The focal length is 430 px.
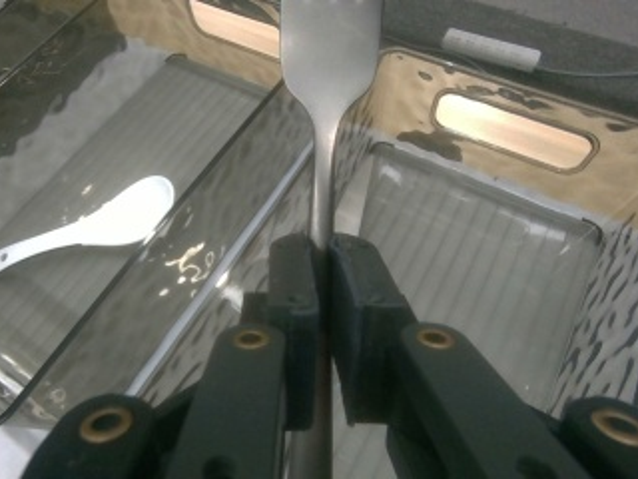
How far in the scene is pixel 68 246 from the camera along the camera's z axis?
0.254m

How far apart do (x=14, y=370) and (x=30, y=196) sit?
0.122 metres

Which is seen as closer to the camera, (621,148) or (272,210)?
(272,210)

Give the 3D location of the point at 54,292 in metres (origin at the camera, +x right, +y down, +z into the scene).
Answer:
(-0.164, 0.033, 0.254)

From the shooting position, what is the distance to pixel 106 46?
290 mm

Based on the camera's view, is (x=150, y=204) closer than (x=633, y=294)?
No

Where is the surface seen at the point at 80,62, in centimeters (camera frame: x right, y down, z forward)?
(-16.1, -11.9, 27.8)

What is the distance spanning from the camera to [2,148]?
25.3 cm

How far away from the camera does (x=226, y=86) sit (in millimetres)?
333

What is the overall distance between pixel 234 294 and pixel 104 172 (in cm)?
17.3

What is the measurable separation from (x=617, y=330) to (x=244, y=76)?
0.285 m

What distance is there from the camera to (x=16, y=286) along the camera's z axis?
10.08 inches

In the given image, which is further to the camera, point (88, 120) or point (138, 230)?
point (88, 120)

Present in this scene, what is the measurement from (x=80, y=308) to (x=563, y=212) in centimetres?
29.8

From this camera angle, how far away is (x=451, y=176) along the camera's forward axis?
0.949ft

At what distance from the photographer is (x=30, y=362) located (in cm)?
23.5

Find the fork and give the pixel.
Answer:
(327, 60)

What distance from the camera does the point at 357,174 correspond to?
0.945 ft
